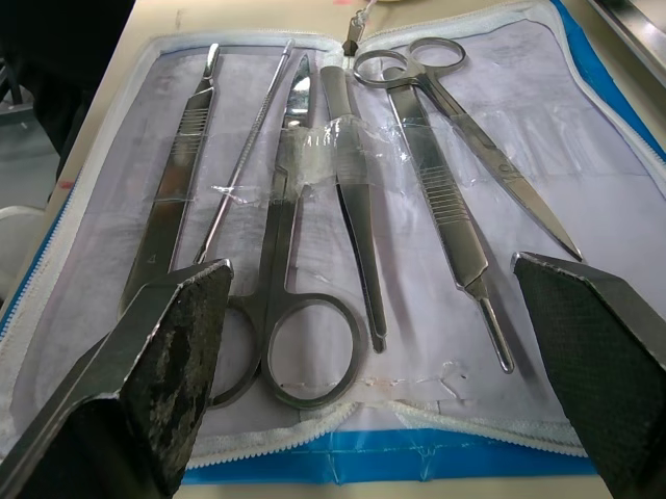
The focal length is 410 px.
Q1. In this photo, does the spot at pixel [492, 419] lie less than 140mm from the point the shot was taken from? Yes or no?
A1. Yes.

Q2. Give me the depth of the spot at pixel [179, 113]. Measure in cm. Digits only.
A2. 14.8

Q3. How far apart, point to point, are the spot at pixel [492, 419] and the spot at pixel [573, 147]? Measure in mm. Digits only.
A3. 84

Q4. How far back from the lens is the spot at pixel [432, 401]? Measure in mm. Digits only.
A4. 83

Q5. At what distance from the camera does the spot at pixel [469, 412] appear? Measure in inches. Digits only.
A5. 3.2

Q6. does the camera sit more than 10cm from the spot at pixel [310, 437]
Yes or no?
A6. No.

